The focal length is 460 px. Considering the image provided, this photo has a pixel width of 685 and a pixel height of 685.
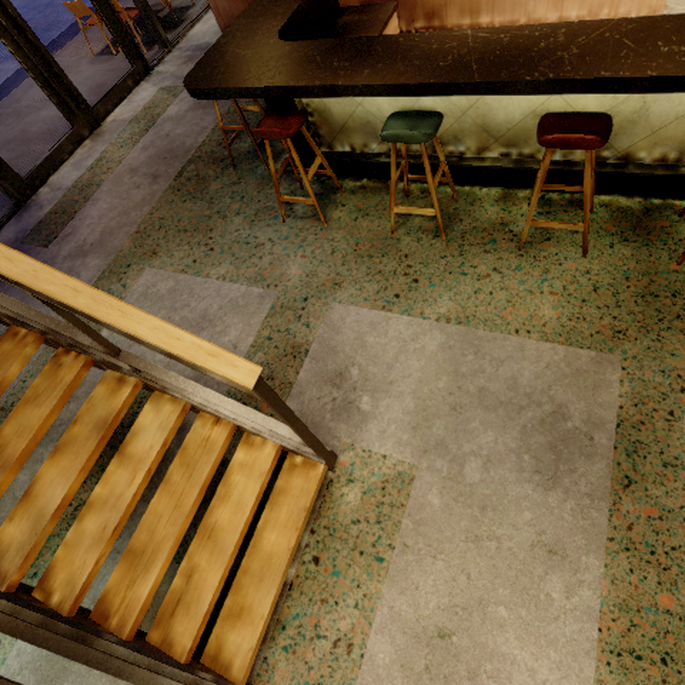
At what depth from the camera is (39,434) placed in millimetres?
2455

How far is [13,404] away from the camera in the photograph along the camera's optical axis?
391 centimetres

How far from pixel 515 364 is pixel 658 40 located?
2.01 meters

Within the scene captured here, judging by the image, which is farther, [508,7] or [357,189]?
[508,7]

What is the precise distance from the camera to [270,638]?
2594mm

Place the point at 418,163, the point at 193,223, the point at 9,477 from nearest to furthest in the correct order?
the point at 9,477, the point at 418,163, the point at 193,223

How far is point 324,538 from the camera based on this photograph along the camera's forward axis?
276 cm

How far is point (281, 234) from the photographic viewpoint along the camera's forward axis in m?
4.11

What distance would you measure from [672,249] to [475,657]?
279 cm

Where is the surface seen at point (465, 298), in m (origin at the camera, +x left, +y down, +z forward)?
(-0.90, -0.33, 3.30)

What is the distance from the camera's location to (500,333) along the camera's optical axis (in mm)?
3099

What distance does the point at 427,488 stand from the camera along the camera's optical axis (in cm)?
275

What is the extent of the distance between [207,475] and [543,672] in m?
1.87

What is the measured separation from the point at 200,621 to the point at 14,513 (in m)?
1.09

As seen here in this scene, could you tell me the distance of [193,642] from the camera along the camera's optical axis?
2.39 m

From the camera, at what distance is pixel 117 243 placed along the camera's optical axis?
4672 mm

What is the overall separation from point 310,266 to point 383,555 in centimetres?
224

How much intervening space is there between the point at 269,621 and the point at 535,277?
2.70m

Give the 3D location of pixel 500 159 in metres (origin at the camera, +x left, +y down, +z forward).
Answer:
(-1.28, -1.50, 3.59)

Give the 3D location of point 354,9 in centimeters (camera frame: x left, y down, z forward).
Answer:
(-12, -338, 432)

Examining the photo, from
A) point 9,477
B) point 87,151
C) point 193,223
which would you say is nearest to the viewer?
point 9,477

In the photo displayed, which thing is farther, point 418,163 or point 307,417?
point 418,163
